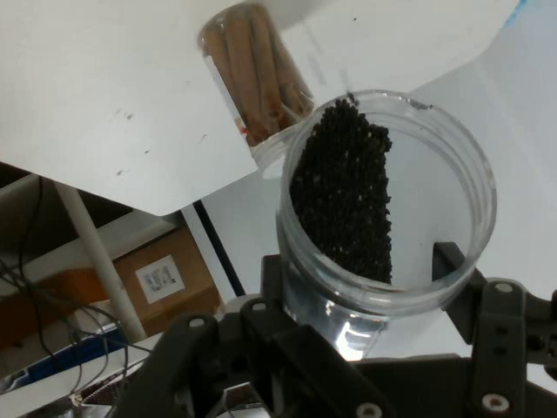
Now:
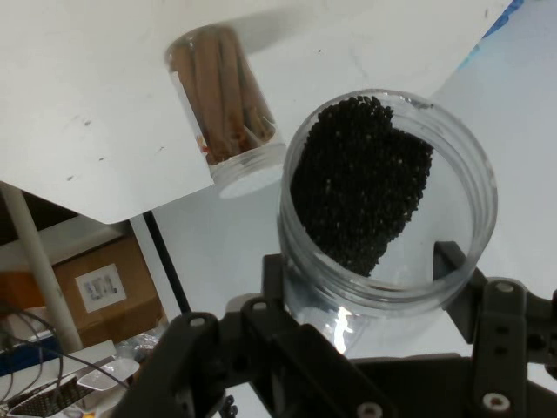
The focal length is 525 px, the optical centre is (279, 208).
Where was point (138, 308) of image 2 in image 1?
[197, 297]
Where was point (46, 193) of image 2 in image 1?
[97, 189]
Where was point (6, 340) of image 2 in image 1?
[74, 335]
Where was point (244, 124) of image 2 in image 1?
[282, 101]
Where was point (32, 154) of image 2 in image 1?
[80, 151]
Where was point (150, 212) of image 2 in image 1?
[200, 202]
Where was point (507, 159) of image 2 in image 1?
out of view
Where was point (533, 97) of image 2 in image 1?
out of view
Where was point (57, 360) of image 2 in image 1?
[122, 350]
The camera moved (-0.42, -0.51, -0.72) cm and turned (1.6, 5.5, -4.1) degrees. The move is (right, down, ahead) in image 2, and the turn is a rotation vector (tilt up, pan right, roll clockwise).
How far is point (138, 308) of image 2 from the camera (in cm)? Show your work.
In image 1: (197, 297)
Lens distortion: small
Corrected for the turn = (197, 297) rotated by (-1.6, -5.5, 4.1) degrees = (137, 306)
Shift in y = 306 - 308 = -2 px, too small to triangulate
Estimated depth ≈ 132.8 cm
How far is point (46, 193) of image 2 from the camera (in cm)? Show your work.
In image 1: (97, 189)
Lens distortion: small
Corrected for the turn = (97, 189) rotated by (-1.6, -5.5, 4.1) degrees = (40, 188)
Shift in x = 40 - 46 = -6 px, too small to triangulate
Estimated depth ≈ 59.6 cm
